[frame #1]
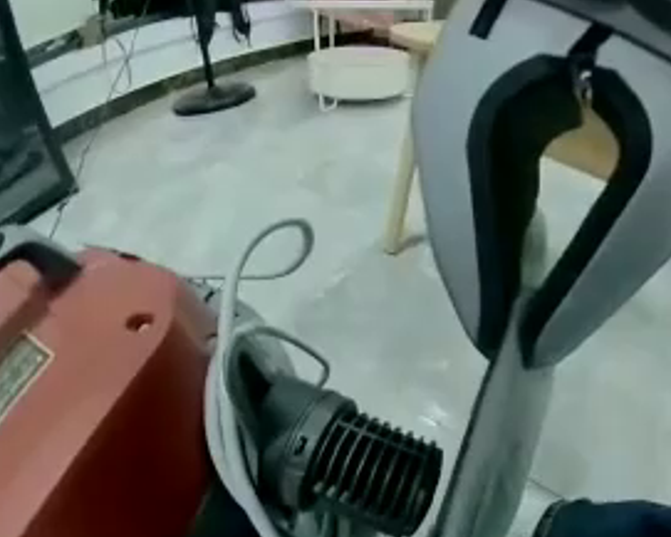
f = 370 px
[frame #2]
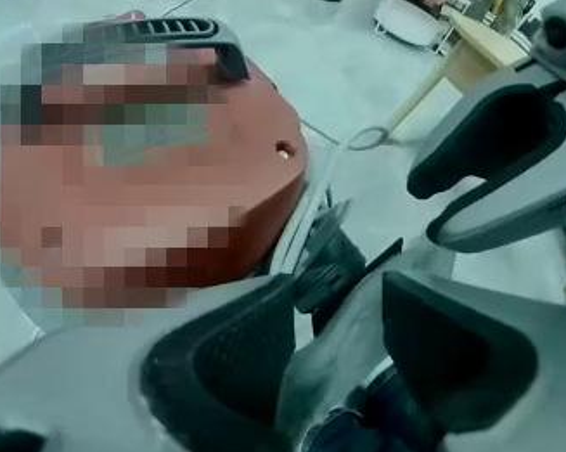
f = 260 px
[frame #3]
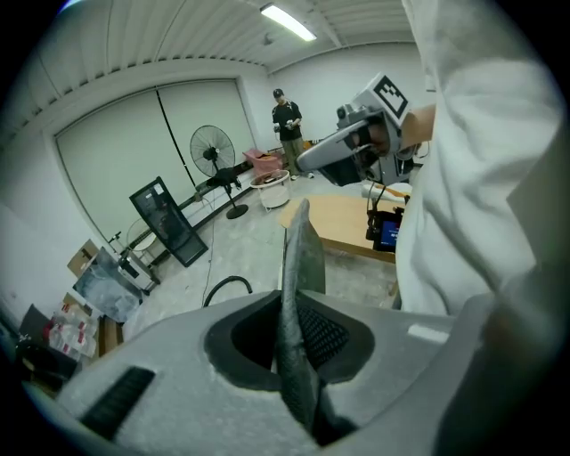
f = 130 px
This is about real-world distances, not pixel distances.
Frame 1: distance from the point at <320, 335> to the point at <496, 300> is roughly 64.1cm
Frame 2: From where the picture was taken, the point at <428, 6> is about 187.0cm away.
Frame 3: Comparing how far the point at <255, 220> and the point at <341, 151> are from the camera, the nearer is the point at <341, 151>.
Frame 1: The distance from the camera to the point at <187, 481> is 13.8cm.
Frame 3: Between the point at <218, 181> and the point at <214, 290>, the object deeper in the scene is the point at <218, 181>.
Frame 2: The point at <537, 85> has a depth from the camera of 8.0cm.
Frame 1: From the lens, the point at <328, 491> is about 13.9cm away.
